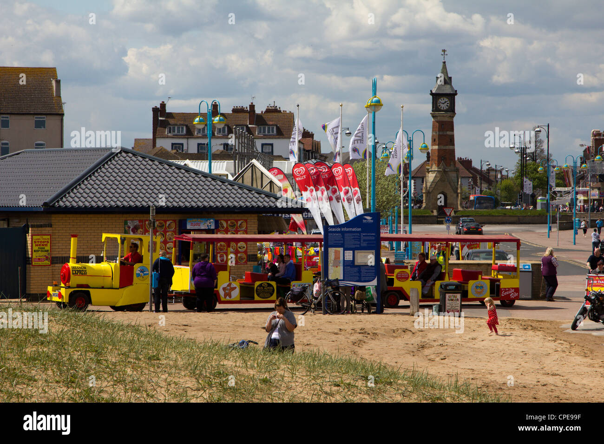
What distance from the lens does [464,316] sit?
57.5ft

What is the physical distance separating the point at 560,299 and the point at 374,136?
30.2ft

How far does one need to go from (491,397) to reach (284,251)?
740 inches

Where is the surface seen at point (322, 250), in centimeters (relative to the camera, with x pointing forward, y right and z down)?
(1855, 60, 81)

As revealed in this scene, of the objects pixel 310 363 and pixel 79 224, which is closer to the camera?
pixel 310 363

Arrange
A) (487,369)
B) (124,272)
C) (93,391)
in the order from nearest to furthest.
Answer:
1. (93,391)
2. (487,369)
3. (124,272)

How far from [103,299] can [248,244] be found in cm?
740

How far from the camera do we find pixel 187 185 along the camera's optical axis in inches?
910

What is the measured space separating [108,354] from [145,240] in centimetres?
876

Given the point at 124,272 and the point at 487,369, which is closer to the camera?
the point at 487,369

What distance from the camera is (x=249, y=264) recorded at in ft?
74.4

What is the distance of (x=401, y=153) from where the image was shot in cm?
3888

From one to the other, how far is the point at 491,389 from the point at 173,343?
488cm

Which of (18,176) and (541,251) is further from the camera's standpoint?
(541,251)

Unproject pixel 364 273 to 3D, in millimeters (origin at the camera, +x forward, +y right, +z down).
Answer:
(17625, 1726, 1421)

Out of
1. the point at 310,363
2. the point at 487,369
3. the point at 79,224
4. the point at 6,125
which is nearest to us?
the point at 310,363

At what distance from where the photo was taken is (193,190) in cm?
2283

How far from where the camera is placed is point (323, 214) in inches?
1332

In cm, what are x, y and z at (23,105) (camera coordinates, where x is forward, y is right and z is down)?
(7238, -3137, -1316)

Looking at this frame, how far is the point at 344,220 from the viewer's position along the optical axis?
36.6 meters

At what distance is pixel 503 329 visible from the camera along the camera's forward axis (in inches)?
601

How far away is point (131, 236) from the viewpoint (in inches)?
665

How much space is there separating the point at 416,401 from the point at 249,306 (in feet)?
41.5
